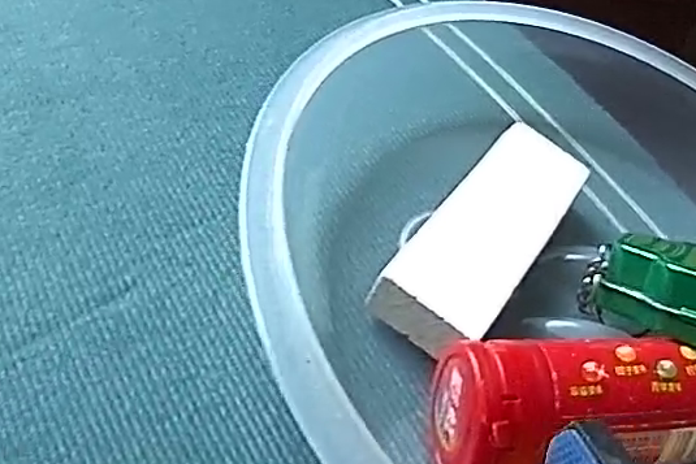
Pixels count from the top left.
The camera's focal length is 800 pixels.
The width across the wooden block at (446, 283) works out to 3.0 centimeters.
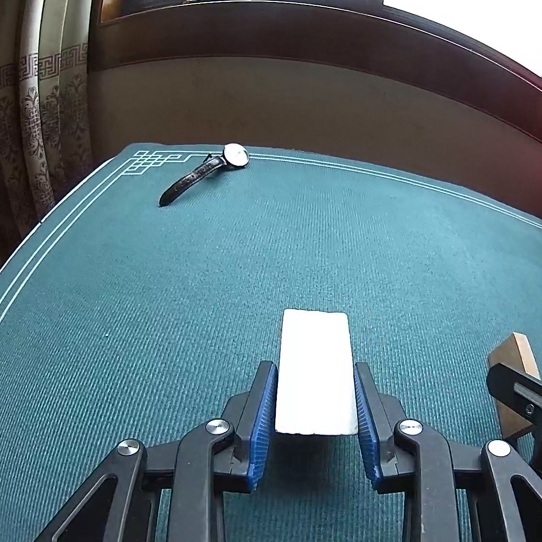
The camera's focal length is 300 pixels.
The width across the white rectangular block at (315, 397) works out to 2.7 centimeters.
